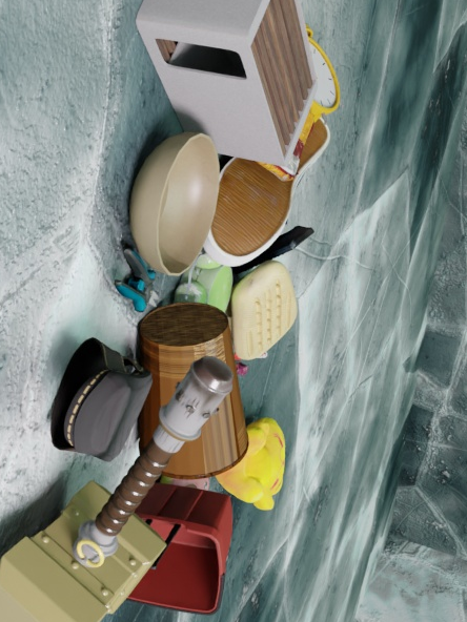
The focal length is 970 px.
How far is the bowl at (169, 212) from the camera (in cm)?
101.7
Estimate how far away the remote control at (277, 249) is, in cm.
128.1
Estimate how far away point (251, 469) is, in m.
1.47
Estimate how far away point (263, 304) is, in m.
1.28
